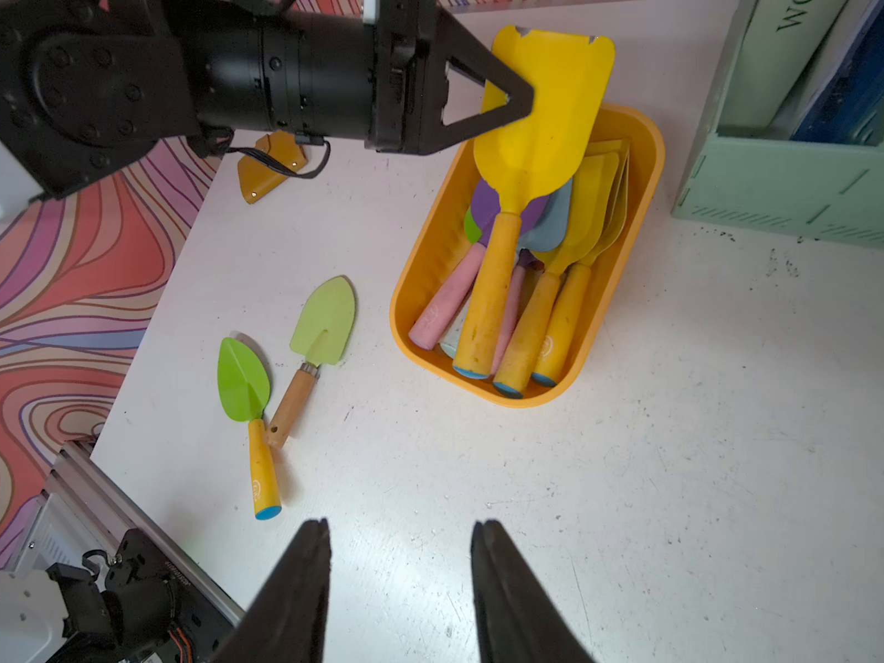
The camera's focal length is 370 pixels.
| Cam-frame end effector up/down to face the yellow shovel at pixel (593, 180) | up |
| TCP lateral offset to the yellow shovel at pixel (593, 180) | right: 15.8 centimetres |
| remaining stroke from the jaw tips to the yellow shovel at pixel (593, 180) | 28.1 centimetres |
| fingertip-to-storage box at pixel (442, 245) lateral offset | right: 3.1 centimetres |
